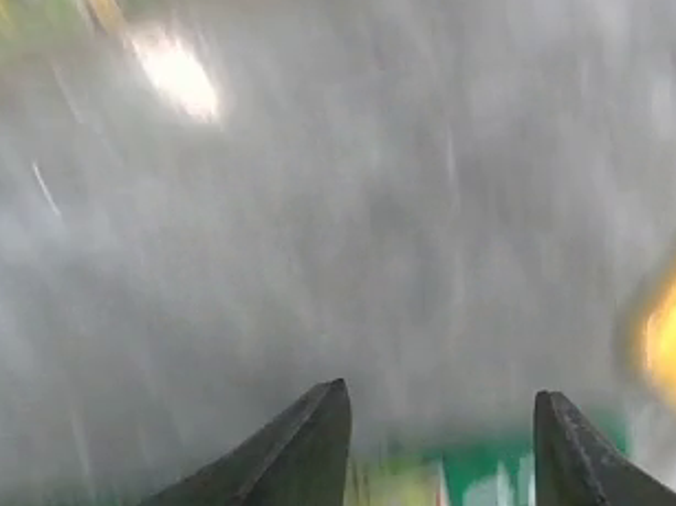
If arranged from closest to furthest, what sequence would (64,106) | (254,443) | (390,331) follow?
1. (254,443)
2. (64,106)
3. (390,331)

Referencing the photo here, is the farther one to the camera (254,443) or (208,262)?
(208,262)

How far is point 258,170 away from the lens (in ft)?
0.789

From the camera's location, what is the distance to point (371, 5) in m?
0.244

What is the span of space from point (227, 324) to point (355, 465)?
5.8 centimetres

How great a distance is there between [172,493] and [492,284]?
0.178m

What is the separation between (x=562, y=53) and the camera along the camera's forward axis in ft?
0.855

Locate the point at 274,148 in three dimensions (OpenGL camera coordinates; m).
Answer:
(-0.016, 0.028, -0.241)

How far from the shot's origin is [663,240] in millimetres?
277

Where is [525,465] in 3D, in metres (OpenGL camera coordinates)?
(0.060, -0.069, -0.270)

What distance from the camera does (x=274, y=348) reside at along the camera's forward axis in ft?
0.810

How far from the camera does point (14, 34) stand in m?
0.196

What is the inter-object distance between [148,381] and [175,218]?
44 mm

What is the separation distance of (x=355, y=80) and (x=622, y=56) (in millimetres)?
88

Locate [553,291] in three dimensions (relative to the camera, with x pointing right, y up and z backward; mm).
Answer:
(69, -12, -268)

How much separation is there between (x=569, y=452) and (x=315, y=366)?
0.489 feet

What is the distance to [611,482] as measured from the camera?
0.095 m

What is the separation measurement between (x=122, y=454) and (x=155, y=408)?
0.049ft

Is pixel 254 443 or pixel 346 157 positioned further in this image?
pixel 346 157

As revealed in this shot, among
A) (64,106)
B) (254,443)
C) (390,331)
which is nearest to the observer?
(254,443)

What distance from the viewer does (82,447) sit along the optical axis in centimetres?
23.6

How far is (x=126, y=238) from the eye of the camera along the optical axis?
234 millimetres

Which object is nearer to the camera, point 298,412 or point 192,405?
point 298,412
